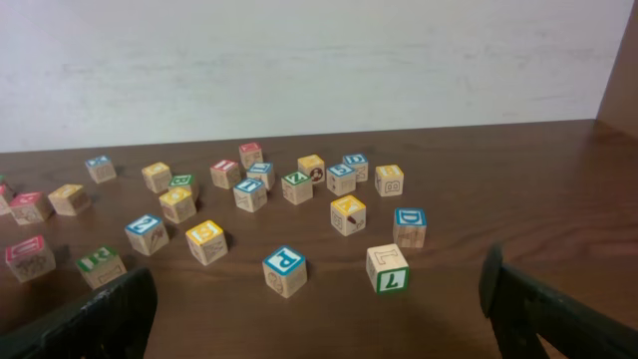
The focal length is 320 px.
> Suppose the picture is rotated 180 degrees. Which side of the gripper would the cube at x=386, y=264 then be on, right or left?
Left
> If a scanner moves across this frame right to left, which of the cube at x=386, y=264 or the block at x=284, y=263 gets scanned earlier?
The cube
